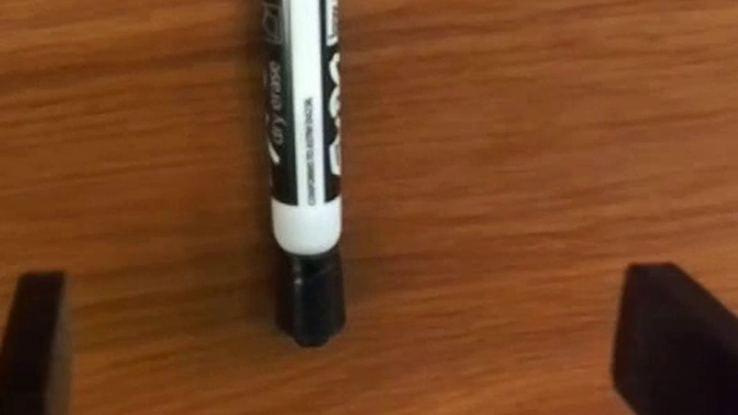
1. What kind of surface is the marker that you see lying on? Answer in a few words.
A brown wood-grain surface
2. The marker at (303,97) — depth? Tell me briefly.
Around 24.7 cm.
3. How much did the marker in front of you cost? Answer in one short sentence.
I can't tell its price from the photo.
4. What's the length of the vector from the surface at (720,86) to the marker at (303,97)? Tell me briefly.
About 11.1 cm apart.
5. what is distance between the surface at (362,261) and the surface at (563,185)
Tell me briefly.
Estimated: 5.7 cm.
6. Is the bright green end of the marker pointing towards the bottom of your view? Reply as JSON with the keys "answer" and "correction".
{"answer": "yes", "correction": "The end pointing towards the bottom is black, not bright green."}
